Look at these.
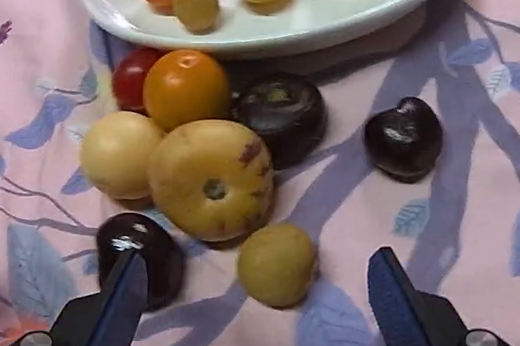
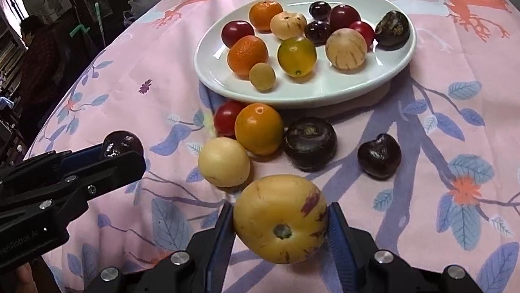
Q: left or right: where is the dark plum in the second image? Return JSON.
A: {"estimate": "right"}
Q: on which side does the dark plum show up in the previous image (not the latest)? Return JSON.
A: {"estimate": "left"}
